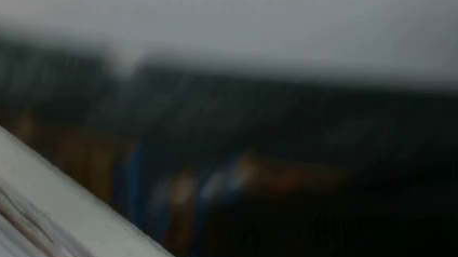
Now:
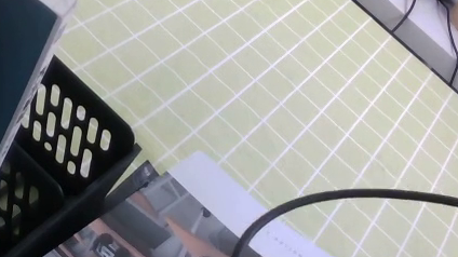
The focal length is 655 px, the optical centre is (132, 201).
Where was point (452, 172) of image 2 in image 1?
out of view
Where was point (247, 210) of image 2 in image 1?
out of view
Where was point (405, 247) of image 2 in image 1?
out of view
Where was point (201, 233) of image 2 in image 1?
out of view
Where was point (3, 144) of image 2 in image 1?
out of view
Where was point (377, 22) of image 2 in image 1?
out of view
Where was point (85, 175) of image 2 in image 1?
out of view
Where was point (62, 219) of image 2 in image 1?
out of view
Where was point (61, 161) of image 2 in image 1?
out of view
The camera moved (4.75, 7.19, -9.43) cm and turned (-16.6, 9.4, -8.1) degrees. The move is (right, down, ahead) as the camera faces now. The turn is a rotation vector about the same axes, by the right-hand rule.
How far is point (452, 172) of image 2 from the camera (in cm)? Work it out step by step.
In image 1: out of view, so can't triangulate
Estimated depth ≈ 77.3 cm
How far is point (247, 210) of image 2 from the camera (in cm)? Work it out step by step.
In image 1: out of view, so can't triangulate
Estimated depth ≈ 56.8 cm
